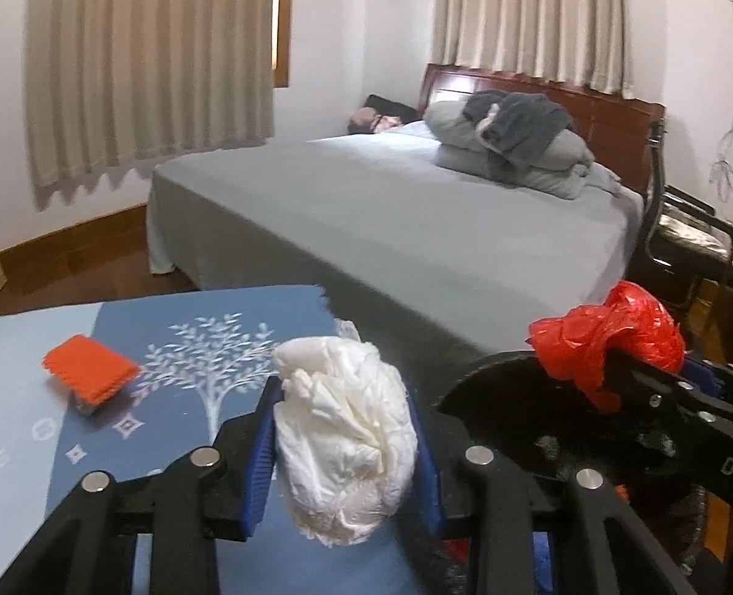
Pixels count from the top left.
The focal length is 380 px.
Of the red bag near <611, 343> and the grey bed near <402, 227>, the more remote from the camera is the grey bed.
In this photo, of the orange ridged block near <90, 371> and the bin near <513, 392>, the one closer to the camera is the orange ridged block.
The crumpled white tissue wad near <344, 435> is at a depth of 3 inches.
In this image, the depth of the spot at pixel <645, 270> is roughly 62 inches.
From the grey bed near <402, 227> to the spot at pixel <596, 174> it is 58 inches.
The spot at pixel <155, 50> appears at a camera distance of 58 inches.
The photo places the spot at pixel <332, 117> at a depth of 106 inches.
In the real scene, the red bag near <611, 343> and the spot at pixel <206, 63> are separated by 91 inches, point to point.
